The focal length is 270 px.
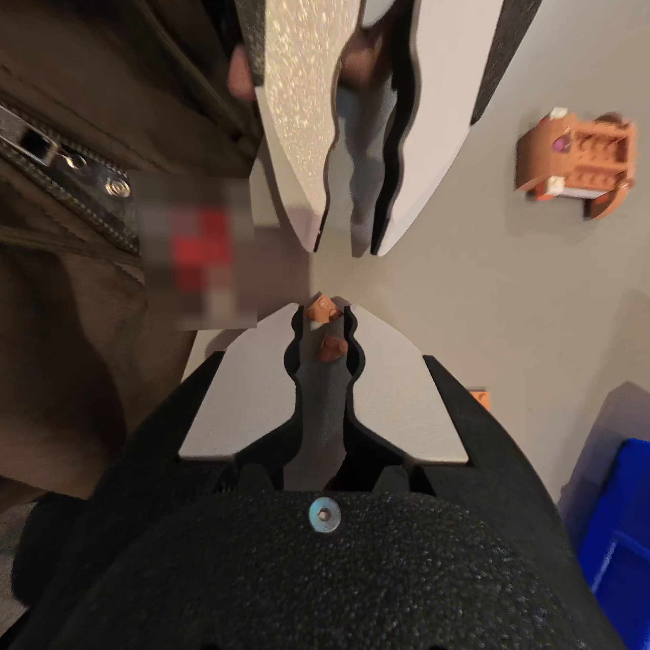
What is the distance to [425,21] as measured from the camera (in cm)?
8.2

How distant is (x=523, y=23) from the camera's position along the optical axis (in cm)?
8.5

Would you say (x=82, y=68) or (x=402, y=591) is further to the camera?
(x=82, y=68)

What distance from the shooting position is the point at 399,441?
0.067 m

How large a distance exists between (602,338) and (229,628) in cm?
24.0

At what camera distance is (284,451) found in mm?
73

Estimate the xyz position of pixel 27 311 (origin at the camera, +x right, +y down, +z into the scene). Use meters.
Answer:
(-0.110, -0.005, 0.101)

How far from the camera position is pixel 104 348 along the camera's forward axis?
5.28 inches

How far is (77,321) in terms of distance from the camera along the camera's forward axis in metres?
0.121

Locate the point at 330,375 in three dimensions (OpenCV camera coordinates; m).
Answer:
(0.003, 0.030, 0.160)

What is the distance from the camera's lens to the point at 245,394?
79 millimetres

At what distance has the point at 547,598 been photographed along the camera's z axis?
4.1 cm

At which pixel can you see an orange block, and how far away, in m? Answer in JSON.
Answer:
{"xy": [577, 161], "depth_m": 0.151}

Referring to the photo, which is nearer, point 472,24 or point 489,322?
point 472,24

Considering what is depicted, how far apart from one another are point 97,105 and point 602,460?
0.330m

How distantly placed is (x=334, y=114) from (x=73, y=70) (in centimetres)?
10.4

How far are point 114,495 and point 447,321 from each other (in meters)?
0.167

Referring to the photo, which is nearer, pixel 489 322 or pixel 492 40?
pixel 492 40
